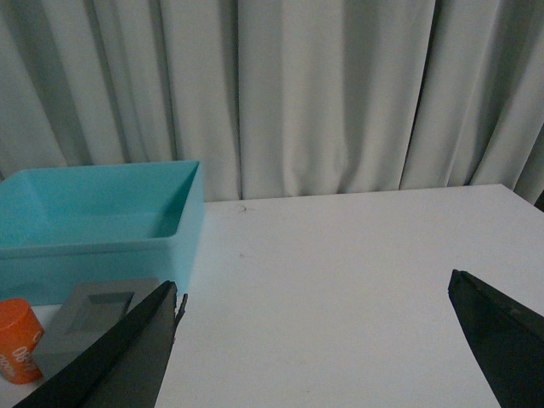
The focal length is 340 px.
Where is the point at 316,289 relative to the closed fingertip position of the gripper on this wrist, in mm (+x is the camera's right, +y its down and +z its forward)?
(53, 89, 365)

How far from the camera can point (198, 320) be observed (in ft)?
1.389

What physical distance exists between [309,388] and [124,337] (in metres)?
0.320

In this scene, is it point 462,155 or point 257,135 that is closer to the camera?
point 257,135

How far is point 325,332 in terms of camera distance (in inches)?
15.86

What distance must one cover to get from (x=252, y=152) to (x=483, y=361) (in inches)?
21.85

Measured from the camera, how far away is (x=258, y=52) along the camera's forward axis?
51.5 centimetres

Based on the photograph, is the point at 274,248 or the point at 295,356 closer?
the point at 295,356

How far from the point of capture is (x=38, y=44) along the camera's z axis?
1.701 ft

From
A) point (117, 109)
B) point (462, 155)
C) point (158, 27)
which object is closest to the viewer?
point (158, 27)

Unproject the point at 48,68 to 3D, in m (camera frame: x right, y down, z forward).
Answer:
(-0.359, -0.224, 0.536)

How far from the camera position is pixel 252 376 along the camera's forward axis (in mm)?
358

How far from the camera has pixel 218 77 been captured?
550mm

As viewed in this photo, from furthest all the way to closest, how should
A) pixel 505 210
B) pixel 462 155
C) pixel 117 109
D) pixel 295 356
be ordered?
pixel 462 155 > pixel 505 210 > pixel 117 109 > pixel 295 356

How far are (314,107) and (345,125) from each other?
0.073 metres

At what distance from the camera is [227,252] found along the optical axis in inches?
21.17

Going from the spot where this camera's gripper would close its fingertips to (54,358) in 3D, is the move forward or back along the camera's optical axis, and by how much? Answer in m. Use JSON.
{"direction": "forward", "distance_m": 0.199}

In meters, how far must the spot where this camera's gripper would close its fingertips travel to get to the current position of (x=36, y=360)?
0.321

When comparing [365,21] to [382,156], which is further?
[382,156]

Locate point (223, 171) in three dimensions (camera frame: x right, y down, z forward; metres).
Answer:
(-0.092, -0.070, 0.642)

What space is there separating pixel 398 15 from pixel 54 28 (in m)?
0.501

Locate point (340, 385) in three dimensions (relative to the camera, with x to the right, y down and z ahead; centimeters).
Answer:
(7.0, 18.3, 34.6)

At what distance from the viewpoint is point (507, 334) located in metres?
0.078

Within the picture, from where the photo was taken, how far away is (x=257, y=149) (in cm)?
61.2

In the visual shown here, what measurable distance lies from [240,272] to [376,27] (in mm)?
426

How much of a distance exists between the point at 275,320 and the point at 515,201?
1.780 ft

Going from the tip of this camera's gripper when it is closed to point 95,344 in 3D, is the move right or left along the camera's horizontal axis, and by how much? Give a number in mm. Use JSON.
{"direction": "left", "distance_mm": 46}
